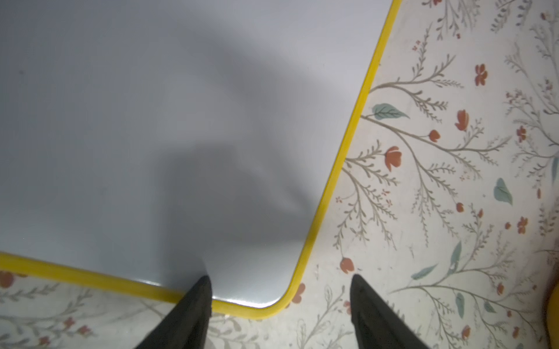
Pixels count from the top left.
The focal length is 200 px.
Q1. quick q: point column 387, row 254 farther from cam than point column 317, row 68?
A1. yep

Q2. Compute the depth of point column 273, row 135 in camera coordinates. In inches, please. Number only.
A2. 4.2

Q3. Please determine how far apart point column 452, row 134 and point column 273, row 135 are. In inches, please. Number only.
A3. 5.6

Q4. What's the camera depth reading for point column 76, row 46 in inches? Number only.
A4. 3.2

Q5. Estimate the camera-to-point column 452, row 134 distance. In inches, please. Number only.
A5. 5.9

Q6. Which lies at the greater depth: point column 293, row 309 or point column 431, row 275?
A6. point column 431, row 275

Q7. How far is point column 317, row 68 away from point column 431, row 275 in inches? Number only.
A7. 6.6

